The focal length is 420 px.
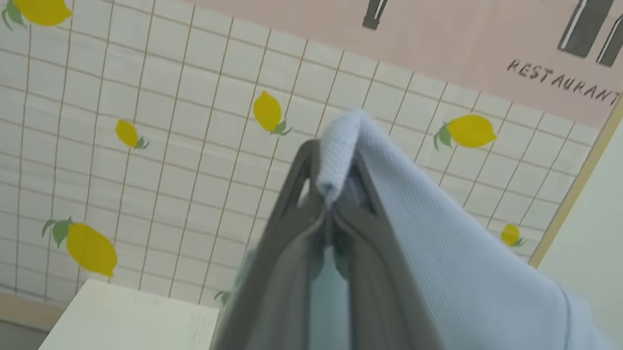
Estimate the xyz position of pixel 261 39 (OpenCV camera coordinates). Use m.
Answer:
(-0.064, -0.176, 0.527)

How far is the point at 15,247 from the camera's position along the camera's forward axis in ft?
2.212

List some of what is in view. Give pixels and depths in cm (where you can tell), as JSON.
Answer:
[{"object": "lemon-print wall", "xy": [19, 113], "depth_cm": 56.8}, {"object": "shirt", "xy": [493, 320]}]

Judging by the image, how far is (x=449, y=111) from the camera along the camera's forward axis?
22.80 inches

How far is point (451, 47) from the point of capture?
53.9 cm

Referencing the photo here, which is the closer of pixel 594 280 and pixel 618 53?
pixel 618 53

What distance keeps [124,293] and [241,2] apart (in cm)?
50.4

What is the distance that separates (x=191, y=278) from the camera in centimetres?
70.3

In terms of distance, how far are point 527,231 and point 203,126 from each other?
20.55 inches

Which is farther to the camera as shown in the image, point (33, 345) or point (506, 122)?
point (33, 345)

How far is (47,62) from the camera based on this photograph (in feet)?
1.756

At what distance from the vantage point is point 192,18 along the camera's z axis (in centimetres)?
51.2

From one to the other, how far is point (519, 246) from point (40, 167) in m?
0.741

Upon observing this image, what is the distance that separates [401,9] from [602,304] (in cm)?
87.5

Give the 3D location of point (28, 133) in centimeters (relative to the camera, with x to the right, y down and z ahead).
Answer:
(-39.8, -5.9, 58.2)

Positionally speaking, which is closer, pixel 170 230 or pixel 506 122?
pixel 506 122

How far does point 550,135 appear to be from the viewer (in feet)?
1.968

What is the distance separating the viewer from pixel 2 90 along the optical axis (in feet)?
1.812
